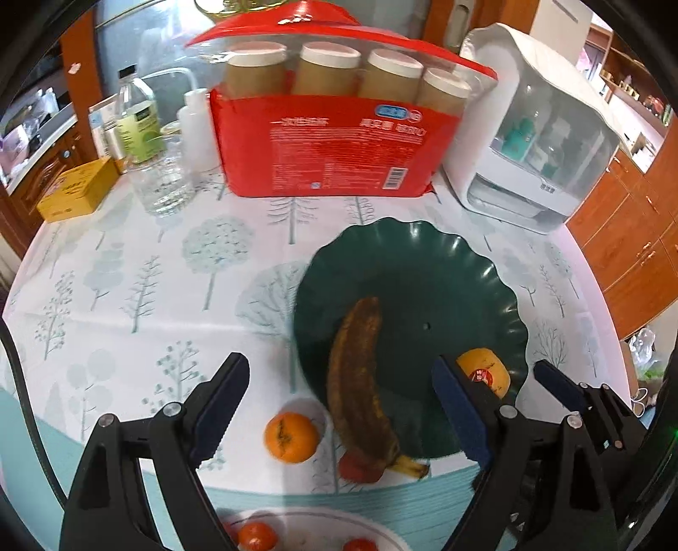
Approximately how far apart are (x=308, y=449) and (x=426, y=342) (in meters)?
0.142

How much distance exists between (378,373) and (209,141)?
14.34 inches

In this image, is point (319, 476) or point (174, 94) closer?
point (319, 476)

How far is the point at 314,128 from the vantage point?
0.226 meters

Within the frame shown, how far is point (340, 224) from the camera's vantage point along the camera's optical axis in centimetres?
30.6

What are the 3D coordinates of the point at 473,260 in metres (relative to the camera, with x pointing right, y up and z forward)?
(0.160, 0.032, 0.276)

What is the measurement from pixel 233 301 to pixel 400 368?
16.6 cm

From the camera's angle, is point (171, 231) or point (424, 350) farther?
point (171, 231)

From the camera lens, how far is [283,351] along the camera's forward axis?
0.219 metres

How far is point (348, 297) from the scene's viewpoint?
0.243m

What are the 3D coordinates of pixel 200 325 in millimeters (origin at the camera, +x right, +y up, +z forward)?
(-127, -36, 218)

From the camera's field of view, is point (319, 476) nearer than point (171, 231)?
Yes

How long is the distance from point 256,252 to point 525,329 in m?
0.306

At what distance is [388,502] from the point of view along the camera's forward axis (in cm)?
15.8

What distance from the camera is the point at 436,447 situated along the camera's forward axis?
168 mm

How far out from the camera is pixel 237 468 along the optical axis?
0.160 meters

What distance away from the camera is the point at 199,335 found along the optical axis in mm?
213
